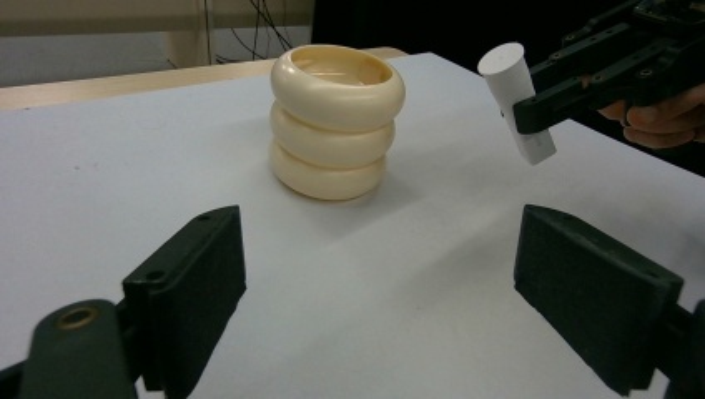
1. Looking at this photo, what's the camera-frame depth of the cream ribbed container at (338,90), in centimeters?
24.6 centimeters
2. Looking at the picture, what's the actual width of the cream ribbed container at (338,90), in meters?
0.097 meters
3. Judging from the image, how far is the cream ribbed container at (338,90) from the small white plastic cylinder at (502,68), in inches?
4.1 inches
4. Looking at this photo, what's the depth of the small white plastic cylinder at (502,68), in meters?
0.211 meters
